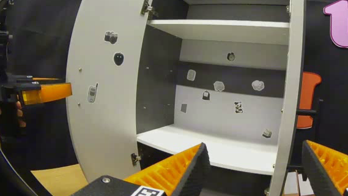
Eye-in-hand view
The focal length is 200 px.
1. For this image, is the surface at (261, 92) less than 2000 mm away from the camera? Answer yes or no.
Yes
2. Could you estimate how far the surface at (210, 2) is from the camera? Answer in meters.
The camera is 0.726 m from the surface at (210, 2).
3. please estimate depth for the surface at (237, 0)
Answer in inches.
Looks like 25.5 in.
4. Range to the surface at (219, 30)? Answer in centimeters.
55.0 cm or so.
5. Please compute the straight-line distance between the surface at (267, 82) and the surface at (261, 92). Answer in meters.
About 0.047 m apart.
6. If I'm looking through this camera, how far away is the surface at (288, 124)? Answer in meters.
Around 0.189 m.
